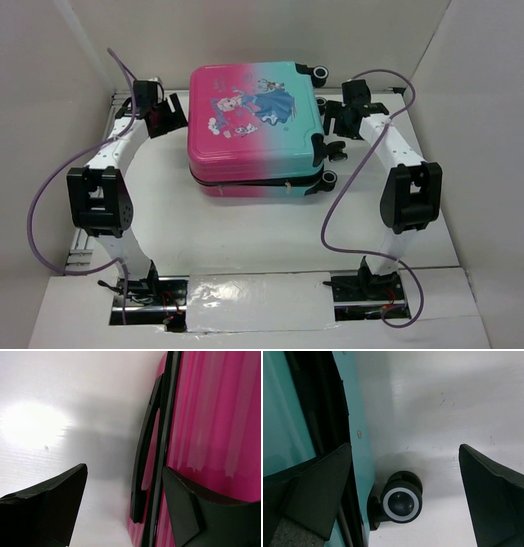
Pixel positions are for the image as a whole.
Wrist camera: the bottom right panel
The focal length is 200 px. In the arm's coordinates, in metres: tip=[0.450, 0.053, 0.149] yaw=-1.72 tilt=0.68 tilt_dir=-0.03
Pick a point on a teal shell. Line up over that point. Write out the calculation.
Teal shell: at (274, 402)
Going straight down, the gripper lands at: (415, 419)
Gap right in the image ≈ -0.080 m
Gap up in the image ≈ 0.035 m
Image right, in the arm's axes = (cos(yaw), sin(yaw)) = (cos(-1.72), sin(-1.72)) = (-0.149, -0.989)
Image up, in the arm's axes = (-sin(yaw), cos(yaw)) = (0.989, -0.149)
Move = gap right × image right + gap up × image up = -0.080 × (-0.149, -0.989) + 0.035 × (0.989, -0.149) = (0.047, 0.074) m
Goal = tip + move = (0.450, 0.053) + (0.047, 0.074) = (0.497, 0.127) m
Length of the move = √(0.047² + 0.074²) = 0.088 m
Lined up to begin with (within 0.02 m)? 0.088 ≥ 0.02, so no
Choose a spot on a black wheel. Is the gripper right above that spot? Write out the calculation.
Black wheel: at (401, 503)
Going straight down, the gripper lands at: (415, 419)
Gap right in the image ≈ -0.012 m
Gap up in the image ≈ -0.100 m
Image right, in the arm's axes = (cos(yaw), sin(yaw)) = (cos(-1.72), sin(-1.72)) = (-0.149, -0.989)
Image up, in the arm's axes = (-sin(yaw), cos(yaw)) = (0.989, -0.149)
Move = gap right × image right + gap up × image up = -0.012 × (-0.149, -0.989) + (-0.100) × (0.989, -0.149) = (-0.097, 0.027) m
Goal = tip + move = (0.450, 0.053) + (-0.097, 0.027) = (0.353, 0.080) m
Length of the move = √((-0.097)² + 0.027²) = 0.101 m
Lined up (within 0.02 m)? 0.101 ≥ 0.02, so no
